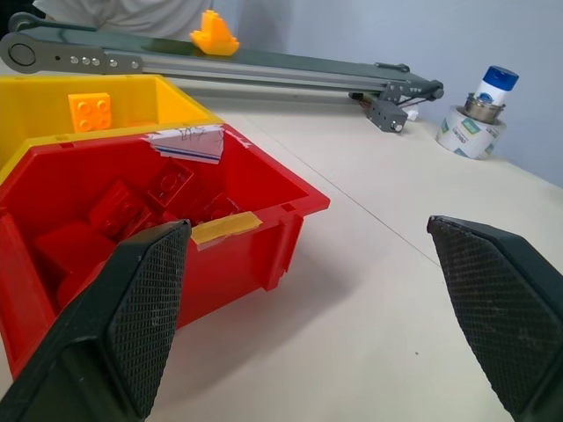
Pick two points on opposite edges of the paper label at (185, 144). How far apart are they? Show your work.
Actual span ≈ 2.3 cm
Edge pixels: (185, 128), (185, 159)
Apparent span = 159 - 128 = 31 px
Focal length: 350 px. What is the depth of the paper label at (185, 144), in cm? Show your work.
Depth = focal length × actual span / apparent span = 350 × 2.3 / 31 = 26.0 cm
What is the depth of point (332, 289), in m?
0.259
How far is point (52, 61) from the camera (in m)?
0.400
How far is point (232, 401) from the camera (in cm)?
17.9
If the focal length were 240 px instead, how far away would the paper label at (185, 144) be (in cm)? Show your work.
Depth = focal length × actual span / apparent span = 240 × 2.3 / 31 = 17.8 cm
